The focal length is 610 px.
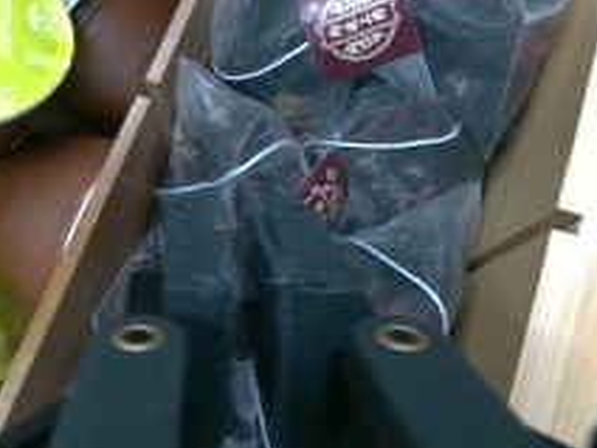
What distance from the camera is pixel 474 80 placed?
12.9 centimetres

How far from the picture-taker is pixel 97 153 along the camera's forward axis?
121mm

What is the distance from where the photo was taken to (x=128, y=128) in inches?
4.12

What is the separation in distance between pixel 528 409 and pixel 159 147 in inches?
2.58

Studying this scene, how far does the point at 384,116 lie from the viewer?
0.133m

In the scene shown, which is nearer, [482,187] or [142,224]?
[142,224]

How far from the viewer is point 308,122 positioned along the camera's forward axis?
133 mm

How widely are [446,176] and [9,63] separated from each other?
0.089m

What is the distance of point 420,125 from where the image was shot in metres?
0.132

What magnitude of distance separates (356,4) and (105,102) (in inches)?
2.21

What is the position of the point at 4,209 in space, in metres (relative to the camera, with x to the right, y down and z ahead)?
(-0.060, -0.003, 0.117)

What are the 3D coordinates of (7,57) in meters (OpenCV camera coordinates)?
(-0.053, -0.030, 0.103)

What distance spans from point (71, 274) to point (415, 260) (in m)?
0.061

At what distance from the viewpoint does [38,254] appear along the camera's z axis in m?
0.115

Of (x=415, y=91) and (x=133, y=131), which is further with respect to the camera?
(x=415, y=91)

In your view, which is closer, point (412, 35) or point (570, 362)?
point (570, 362)

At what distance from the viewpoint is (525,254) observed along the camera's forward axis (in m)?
0.106
